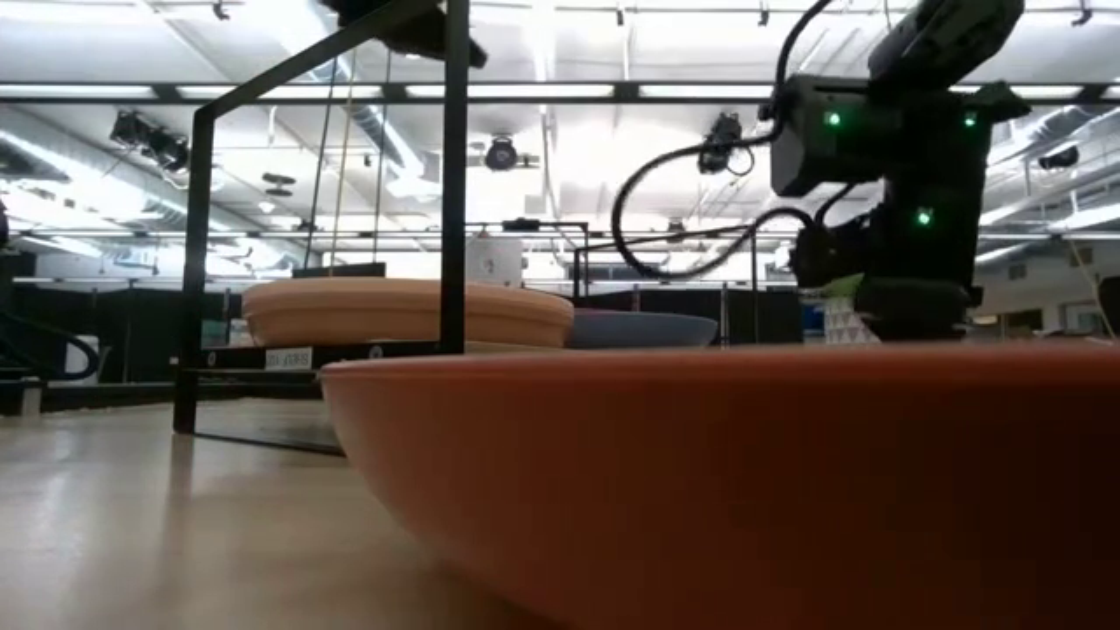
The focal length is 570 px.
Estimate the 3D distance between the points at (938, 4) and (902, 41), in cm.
2.6
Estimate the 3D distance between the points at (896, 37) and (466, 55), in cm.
28.8
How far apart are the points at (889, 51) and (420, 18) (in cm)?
31.6
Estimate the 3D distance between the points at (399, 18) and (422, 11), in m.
0.016
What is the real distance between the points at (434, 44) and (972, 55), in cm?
34.2
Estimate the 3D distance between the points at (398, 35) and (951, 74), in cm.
35.8
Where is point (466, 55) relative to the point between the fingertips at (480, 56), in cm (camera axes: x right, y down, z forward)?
-0.8, 0.4, -1.1
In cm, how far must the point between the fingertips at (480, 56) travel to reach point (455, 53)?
2.0
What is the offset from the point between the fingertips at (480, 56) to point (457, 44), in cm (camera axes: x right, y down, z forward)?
-1.3, -0.1, -1.5
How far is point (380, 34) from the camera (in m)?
0.373
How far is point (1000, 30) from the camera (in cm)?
35.5
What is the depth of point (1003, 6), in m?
0.356
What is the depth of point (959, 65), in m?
0.356
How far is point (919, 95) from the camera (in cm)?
39.2
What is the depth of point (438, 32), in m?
0.382
